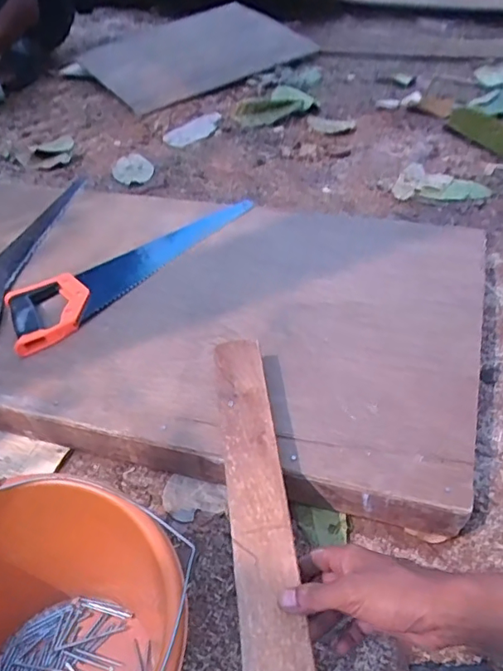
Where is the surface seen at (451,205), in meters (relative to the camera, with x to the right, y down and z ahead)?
(0.380, -0.241, 1.058)

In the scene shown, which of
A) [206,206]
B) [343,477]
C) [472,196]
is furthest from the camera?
[472,196]

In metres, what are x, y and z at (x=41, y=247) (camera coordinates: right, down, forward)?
(-0.338, -0.137, 0.874)

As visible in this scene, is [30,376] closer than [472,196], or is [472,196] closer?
[30,376]

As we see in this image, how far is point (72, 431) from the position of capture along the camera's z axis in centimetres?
62.6

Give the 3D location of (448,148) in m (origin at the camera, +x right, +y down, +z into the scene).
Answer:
(0.445, -0.415, 1.274)

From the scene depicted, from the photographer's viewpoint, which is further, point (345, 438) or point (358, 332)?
point (358, 332)

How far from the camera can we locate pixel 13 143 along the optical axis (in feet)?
4.573

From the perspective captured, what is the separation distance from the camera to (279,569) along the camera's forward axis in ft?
1.431

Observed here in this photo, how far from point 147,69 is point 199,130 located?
413 mm

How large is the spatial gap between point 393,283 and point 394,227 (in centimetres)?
15.2

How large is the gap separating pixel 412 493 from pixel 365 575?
14.5 cm

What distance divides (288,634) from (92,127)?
4.529ft

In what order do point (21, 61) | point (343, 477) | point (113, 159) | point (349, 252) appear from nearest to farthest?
point (343, 477) < point (349, 252) < point (113, 159) < point (21, 61)

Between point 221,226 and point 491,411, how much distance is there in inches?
19.71

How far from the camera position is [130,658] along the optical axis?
1.546 feet

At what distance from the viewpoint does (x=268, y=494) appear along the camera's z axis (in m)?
0.484

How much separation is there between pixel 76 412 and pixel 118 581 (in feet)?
0.659

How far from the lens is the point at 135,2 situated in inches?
88.33

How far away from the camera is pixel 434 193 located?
108.3 cm

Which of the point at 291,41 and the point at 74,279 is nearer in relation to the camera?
the point at 74,279

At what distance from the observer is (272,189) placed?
3.857ft

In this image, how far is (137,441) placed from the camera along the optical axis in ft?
1.961
